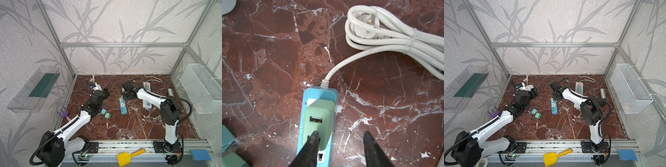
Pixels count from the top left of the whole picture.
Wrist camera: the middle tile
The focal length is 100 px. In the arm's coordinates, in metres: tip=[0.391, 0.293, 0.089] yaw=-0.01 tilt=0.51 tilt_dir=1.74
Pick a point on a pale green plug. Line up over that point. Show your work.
Pale green plug: pixel (318, 120)
Spot straight below the gripper: (343, 111)
Offset right in the picture ≈ -0.020 m
Offset up in the picture ≈ 0.013 m (measured parallel to the ground, though from here the point appears below the landing spot)
Picture right, in the arm's axes = (cos(yaw), sin(yaw)) = (cos(-0.01), sin(-0.01)) = (1.000, -0.010)
Picture up, in the arm's axes = (-sin(yaw), cos(yaw)) = (0.010, 1.000)
Move = offset right × picture right + offset up × picture up = -0.020 × (1.000, -0.010) + 0.013 × (0.010, 1.000) = (-0.020, 0.013) m
New position = tip + move = (0.391, 0.293) + (-0.020, 0.013) = (0.371, 0.306) m
Length of the move = √((-0.020)² + 0.013²) = 0.024 m
Lined up before the move (within 0.02 m)? 0.024 ≥ 0.02, so no
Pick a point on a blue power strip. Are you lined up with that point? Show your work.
Blue power strip: pixel (309, 94)
Spot straight below the gripper: (343, 111)
Offset right in the picture ≈ -0.048 m
Offset up in the picture ≈ 0.032 m
Picture right, in the arm's axes = (cos(yaw), sin(yaw)) = (cos(-0.01), sin(-0.01)) = (1.000, -0.010)
Picture up, in the arm's axes = (-sin(yaw), cos(yaw)) = (0.010, 1.000)
Move = offset right × picture right + offset up × picture up = -0.048 × (1.000, -0.010) + 0.032 × (0.010, 1.000) = (-0.048, 0.032) m
New position = tip + move = (0.391, 0.293) + (-0.048, 0.032) = (0.343, 0.325) m
Length of the move = √((-0.048)² + 0.032²) = 0.058 m
Lined up (within 0.02 m)? 0.058 ≥ 0.02, so no
